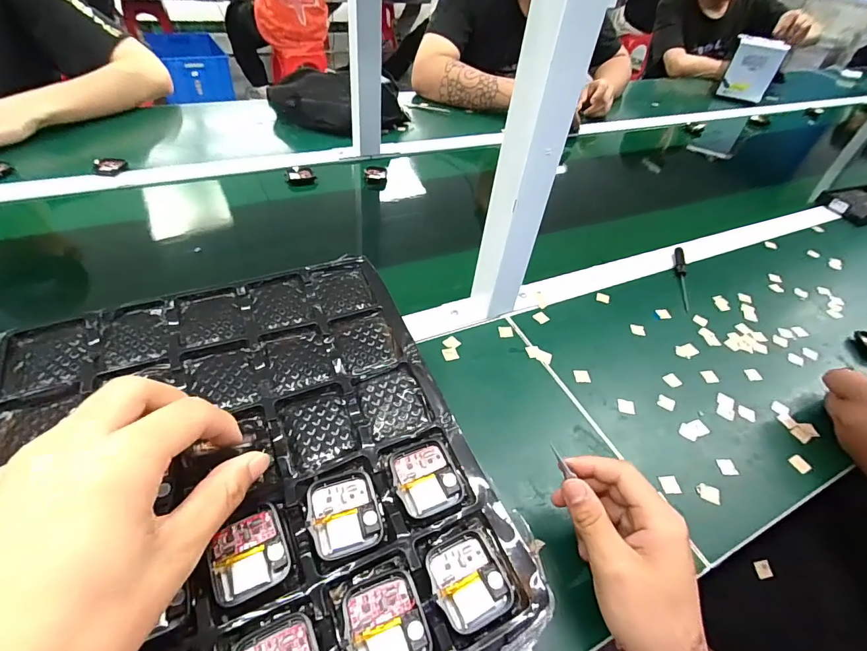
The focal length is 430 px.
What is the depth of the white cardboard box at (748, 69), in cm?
122.4
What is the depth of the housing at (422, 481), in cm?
25.7
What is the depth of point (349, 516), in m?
0.231
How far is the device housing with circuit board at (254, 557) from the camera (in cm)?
22.0
